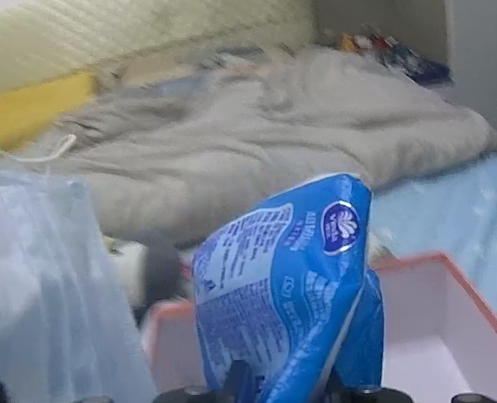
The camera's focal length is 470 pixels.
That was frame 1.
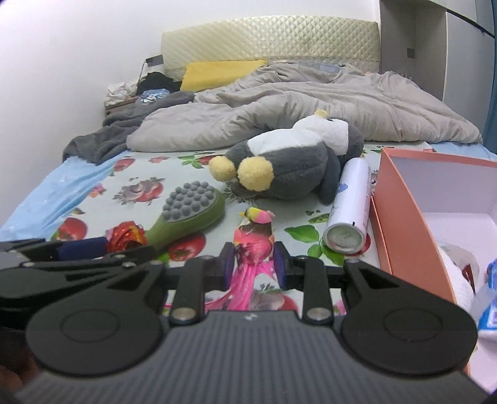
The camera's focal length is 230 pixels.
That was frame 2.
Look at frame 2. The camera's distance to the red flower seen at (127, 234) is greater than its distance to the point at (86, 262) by 0.07 meters.
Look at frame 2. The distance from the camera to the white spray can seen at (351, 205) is 0.31 meters.
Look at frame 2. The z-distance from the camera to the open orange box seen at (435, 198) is 0.32 meters.
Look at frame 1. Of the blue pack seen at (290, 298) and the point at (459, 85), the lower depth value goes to the blue pack seen at (290, 298).
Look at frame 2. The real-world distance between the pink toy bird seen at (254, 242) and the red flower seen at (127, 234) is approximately 0.12 meters.
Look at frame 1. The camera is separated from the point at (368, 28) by 2.10 meters.
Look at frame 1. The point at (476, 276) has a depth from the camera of 0.58 meters.
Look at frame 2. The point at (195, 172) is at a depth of 0.50 meters.
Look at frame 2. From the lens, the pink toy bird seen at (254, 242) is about 0.15 meters away.
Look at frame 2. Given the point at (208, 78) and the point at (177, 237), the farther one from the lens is the point at (208, 78).
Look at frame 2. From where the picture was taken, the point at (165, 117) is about 0.74 meters away.
